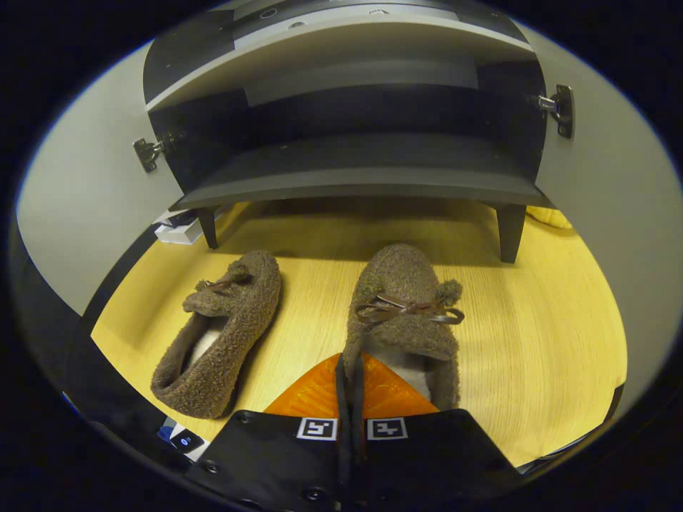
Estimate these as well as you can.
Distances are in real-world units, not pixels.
The vector from point [173, 168] to point [430, 116] has a length of 44.2 centimeters.
The vector from point [265, 390] to point [400, 170] has a length of 27.7 centimeters.
The vector from point [217, 382] to point [245, 345] has a length of 5.0 centimeters.
The estimated depth of point [430, 116] from the camera is 32.4 centimeters.
The estimated depth of point [217, 382] from the camera is 13.8 centimeters.
